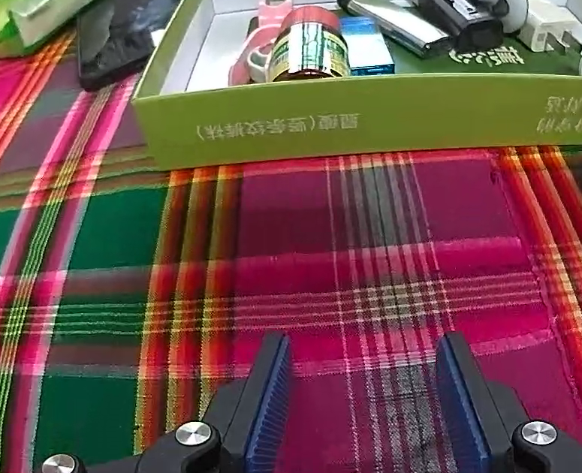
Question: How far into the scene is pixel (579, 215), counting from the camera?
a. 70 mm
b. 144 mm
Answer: b

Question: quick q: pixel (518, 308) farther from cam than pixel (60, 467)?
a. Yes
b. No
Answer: a

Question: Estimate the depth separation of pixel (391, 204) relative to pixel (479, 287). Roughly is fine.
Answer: 24 mm

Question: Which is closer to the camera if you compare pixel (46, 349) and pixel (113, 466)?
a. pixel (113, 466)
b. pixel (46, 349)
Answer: a

